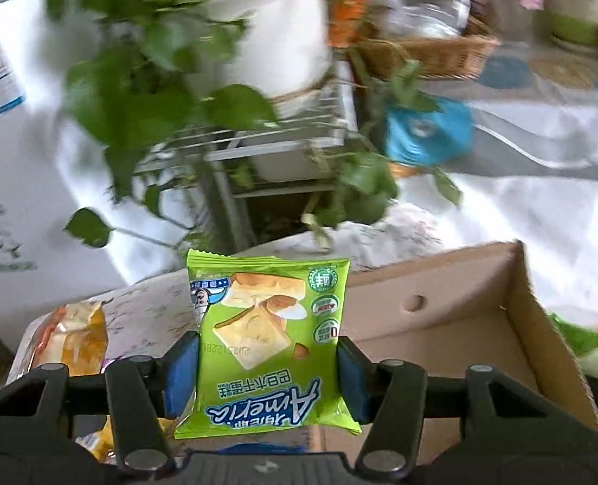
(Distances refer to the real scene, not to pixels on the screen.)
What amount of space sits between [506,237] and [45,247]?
0.626 m

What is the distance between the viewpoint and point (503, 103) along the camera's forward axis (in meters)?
0.396

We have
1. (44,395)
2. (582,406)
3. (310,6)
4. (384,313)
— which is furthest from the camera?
(310,6)

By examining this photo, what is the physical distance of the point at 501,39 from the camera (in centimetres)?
55.8

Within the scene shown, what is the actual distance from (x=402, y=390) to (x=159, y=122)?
0.991ft

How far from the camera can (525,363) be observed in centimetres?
29.0

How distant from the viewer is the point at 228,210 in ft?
2.292

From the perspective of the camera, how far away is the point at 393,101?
421 millimetres

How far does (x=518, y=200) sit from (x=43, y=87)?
22.87 inches

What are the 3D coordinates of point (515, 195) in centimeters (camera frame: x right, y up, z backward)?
(28.4, 6.2, -47.0)

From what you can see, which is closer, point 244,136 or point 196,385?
point 196,385

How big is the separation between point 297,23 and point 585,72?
0.435m

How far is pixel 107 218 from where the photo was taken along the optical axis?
0.454 m

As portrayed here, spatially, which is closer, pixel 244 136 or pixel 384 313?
pixel 384 313

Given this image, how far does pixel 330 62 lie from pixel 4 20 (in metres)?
0.356

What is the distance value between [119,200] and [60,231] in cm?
8.6

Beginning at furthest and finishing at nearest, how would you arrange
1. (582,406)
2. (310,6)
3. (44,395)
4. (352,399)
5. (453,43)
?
(453,43), (310,6), (582,406), (352,399), (44,395)

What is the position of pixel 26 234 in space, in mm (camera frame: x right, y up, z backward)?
(-360, 12, -448)

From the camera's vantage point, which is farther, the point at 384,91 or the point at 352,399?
the point at 384,91

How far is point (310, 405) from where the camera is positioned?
12.0 centimetres

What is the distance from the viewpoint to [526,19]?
504mm

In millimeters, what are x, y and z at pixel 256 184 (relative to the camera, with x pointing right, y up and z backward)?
(-76, 105, -716)

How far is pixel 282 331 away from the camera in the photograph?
4.88 inches
